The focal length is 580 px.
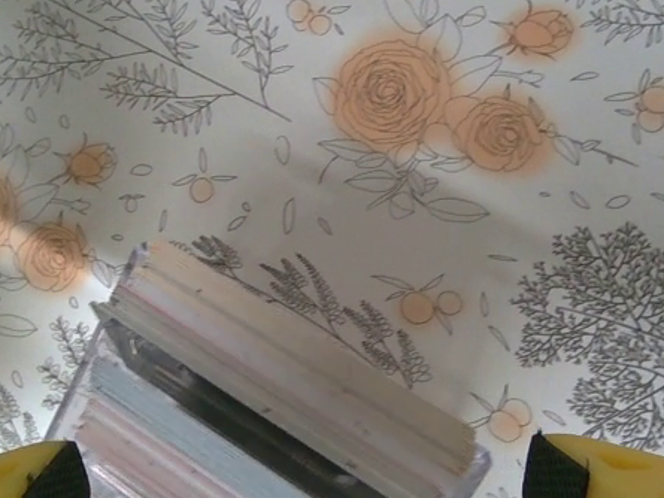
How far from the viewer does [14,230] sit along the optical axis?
8.78 inches

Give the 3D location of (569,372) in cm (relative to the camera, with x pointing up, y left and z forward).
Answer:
(-4.0, -7.8, 19.5)

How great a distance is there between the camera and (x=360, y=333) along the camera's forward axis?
0.204m

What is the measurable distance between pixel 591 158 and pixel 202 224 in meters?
0.139

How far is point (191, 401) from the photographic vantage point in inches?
5.58

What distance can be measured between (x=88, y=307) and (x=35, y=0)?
130 millimetres

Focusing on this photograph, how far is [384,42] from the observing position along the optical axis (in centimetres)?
21.4

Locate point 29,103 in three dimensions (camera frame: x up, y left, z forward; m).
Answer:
(0.059, 0.123, 0.228)

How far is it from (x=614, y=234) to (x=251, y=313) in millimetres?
133

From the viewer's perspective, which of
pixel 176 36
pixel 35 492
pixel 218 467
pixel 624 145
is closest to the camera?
pixel 35 492

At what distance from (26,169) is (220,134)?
0.081 m

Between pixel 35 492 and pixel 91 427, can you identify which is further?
pixel 91 427

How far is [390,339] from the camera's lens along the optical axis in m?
0.203

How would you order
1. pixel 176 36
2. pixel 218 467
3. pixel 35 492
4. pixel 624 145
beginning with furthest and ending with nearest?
pixel 176 36
pixel 624 145
pixel 218 467
pixel 35 492

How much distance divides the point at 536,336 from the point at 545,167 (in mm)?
57

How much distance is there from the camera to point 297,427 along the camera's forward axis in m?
0.125

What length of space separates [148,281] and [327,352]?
4.4cm

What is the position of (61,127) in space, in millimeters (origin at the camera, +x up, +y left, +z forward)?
(48, 108, 225)

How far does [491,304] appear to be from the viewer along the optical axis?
0.200m

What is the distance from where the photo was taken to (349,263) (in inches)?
8.15

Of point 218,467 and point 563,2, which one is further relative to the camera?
point 563,2

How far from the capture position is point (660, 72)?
20.2 centimetres

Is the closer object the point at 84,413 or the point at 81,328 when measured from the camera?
the point at 84,413
